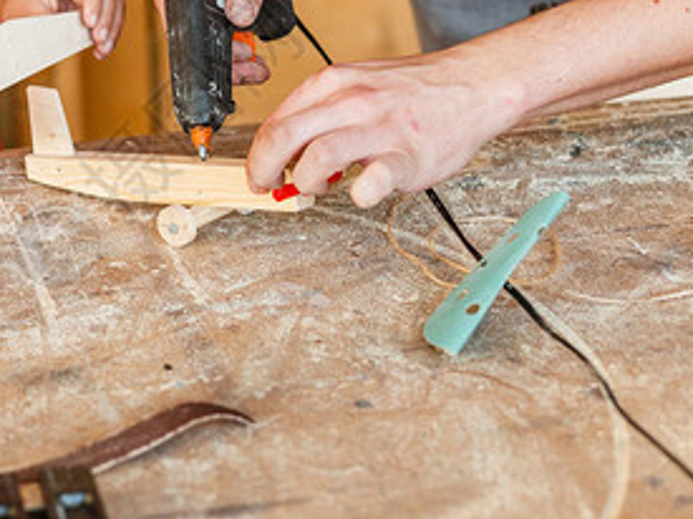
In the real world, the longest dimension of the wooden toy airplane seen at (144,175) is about 0.192 meters.
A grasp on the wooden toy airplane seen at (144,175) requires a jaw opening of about 0.032 meters.
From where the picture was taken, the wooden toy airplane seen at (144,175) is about 1.214 meters away.
